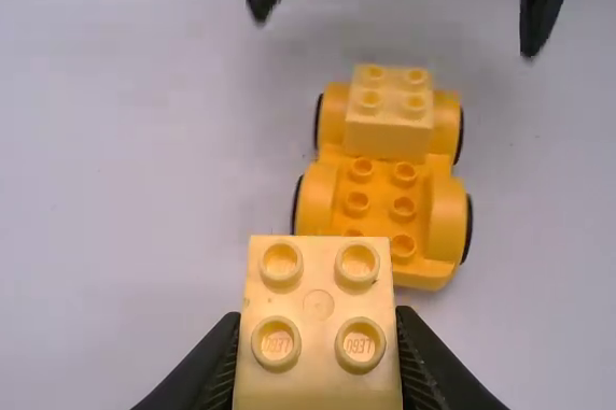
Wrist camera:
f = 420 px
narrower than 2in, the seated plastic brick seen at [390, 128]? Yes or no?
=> Yes
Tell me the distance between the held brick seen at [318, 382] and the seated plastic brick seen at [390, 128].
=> 3.8in
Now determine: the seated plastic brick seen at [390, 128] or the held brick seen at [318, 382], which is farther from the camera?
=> The seated plastic brick
